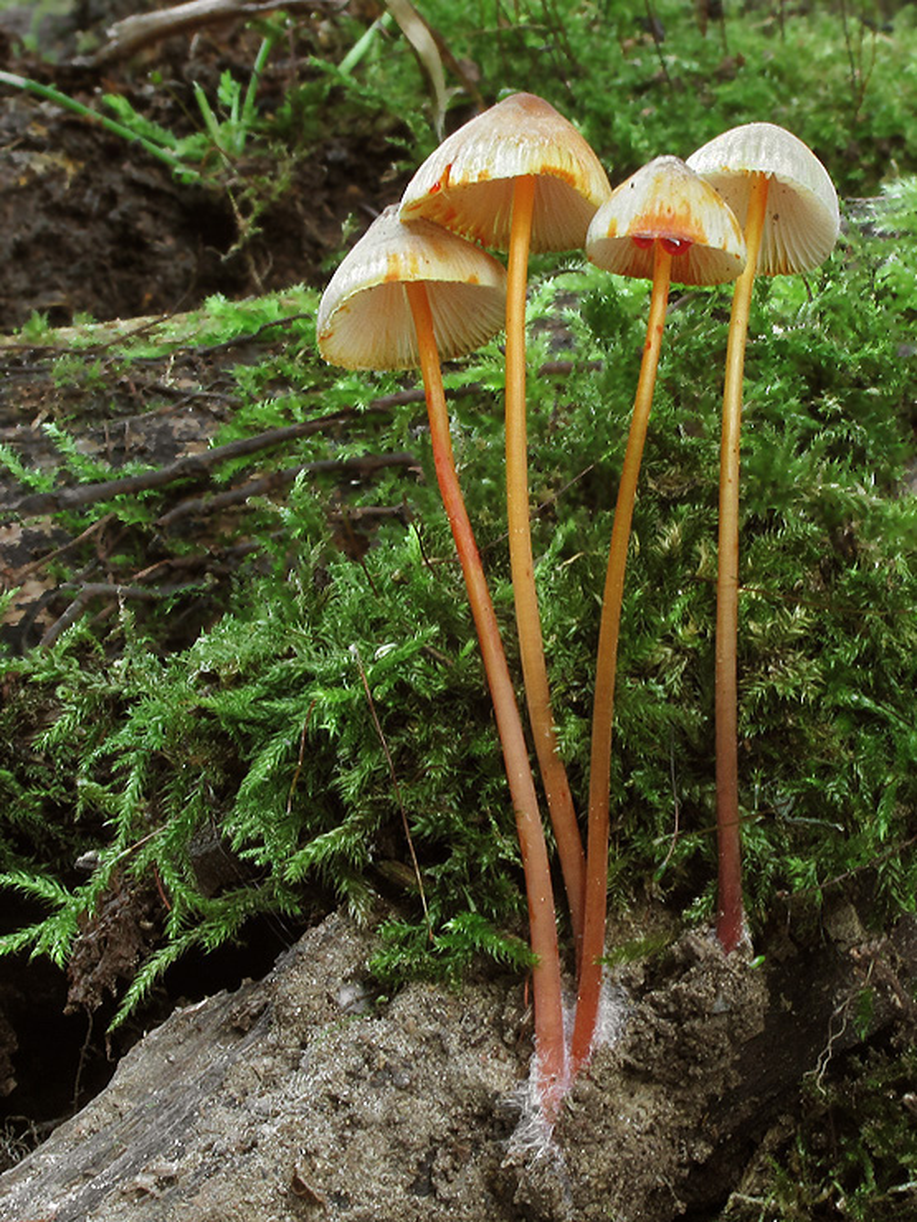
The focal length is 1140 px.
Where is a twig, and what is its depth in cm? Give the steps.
Pixel: (394, 783)
Edge pixels: (354, 644), (430, 938)
Apparent span = √((430 - 354)² + (938 - 644)²) = 304 px
Real span ≈ 2.9 cm
Distance from the camera = focal length × real span / apparent span = 1140 × 2.9 / 304 = 10.9 cm
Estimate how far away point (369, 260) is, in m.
0.102
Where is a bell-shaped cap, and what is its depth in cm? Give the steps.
Pixel: (494, 169)
Edge pixels: (408, 184), (603, 170)
Apparent span = √((603 - 408)² + (184 - 170)²) = 196 px
Real span ≈ 1.7 cm
Distance from the camera = focal length × real span / apparent span = 1140 × 1.7 / 196 = 9.9 cm
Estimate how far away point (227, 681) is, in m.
0.121
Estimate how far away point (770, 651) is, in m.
0.114
